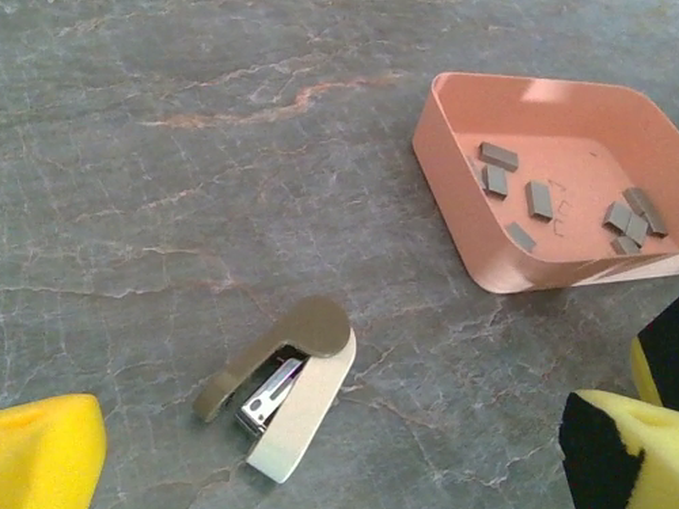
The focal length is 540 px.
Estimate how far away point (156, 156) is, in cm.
27.1
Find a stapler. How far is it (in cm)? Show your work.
Position in the image: (298, 397)
Opposite edges: (247, 430), (349, 322)
Size in the image = √((349 − 247)² + (430 − 322)²) = 149 px
Actual size ≈ 5.6 cm
Depth = focal length × actual size / size in the image = 540 × 5.6 / 149 = 20.3 cm
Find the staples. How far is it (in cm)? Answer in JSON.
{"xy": [542, 197], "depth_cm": 32.7}
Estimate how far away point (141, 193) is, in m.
0.255
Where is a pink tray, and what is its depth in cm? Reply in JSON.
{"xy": [452, 208], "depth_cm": 28.7}
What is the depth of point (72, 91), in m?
0.281
